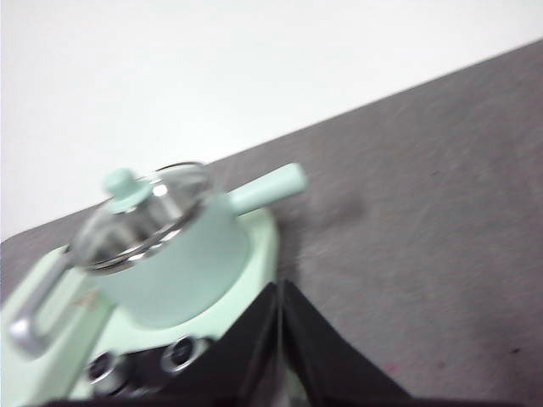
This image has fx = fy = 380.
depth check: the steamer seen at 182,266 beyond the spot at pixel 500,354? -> Yep
